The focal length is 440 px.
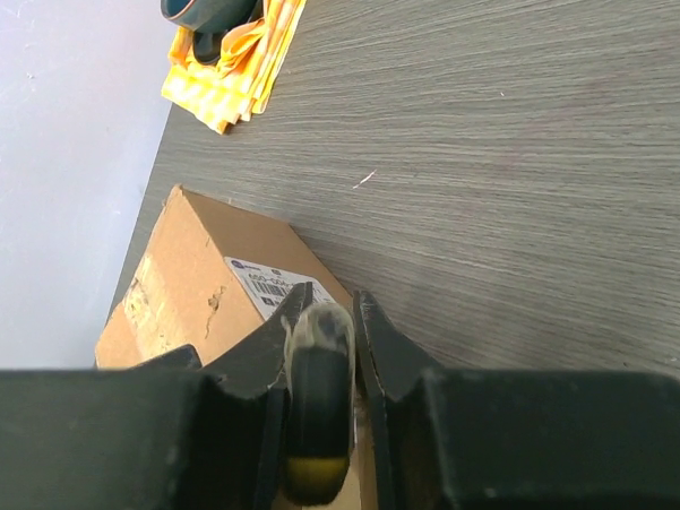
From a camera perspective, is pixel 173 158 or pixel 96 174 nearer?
pixel 173 158

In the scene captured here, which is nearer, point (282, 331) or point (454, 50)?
point (282, 331)

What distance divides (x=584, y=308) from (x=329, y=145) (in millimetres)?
233

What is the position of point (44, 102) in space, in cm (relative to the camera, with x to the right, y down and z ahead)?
(-40.0, -20.7, 59.1)

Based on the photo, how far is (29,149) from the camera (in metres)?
0.593

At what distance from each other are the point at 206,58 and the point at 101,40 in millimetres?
219

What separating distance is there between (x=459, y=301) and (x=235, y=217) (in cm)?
16.6

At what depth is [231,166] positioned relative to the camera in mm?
477

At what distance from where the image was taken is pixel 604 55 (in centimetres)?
22.7

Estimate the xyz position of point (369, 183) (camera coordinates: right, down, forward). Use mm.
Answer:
(22, -53, 328)

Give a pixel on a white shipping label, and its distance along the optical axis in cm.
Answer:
[269,283], 25.3 cm

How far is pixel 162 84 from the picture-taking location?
2.236 feet

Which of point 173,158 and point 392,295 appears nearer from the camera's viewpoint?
point 392,295

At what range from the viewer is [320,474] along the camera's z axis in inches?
2.95

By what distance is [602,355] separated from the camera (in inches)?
7.92

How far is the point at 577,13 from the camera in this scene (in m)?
0.242

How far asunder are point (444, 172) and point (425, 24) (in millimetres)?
122

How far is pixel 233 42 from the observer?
441mm
